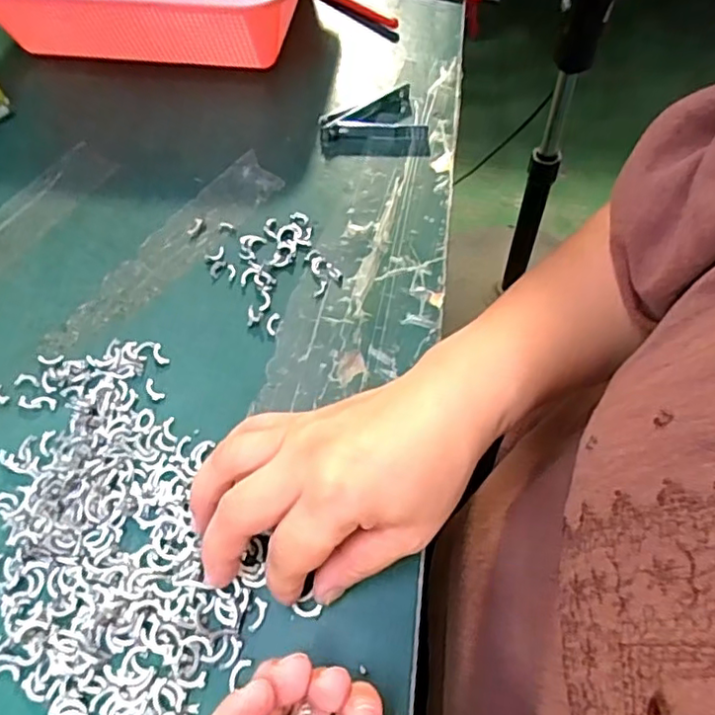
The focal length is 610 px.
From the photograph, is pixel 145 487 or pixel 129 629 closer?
pixel 129 629

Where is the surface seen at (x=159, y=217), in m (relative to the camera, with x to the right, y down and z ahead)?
(-0.134, -0.095, 0.408)

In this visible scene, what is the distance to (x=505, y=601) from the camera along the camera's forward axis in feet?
1.057

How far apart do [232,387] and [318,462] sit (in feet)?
0.384

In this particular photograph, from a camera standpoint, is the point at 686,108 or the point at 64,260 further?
the point at 64,260

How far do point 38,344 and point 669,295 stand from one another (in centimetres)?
34.2

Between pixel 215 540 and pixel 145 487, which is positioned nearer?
pixel 215 540

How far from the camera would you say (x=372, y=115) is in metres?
0.438

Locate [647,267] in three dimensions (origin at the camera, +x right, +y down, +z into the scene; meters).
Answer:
(0.135, -0.043, 0.285)

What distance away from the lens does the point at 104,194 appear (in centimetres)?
41.9

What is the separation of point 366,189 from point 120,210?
0.168 m

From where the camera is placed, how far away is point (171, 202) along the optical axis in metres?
0.413

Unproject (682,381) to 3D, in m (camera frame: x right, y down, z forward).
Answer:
(0.114, 0.008, 0.215)

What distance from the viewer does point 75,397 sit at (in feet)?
1.122

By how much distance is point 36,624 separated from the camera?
287 millimetres

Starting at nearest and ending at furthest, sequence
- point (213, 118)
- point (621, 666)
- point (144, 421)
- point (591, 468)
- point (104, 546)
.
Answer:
point (621, 666) → point (591, 468) → point (104, 546) → point (144, 421) → point (213, 118)

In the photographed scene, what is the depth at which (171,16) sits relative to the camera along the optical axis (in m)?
0.414

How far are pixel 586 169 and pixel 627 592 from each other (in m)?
1.353

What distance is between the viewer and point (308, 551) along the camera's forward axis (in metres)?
0.248

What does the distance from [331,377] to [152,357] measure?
0.106 metres

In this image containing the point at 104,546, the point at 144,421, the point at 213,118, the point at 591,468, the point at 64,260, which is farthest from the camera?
the point at 213,118

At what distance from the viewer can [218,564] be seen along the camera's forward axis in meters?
0.268

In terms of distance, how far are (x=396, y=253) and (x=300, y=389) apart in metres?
0.109
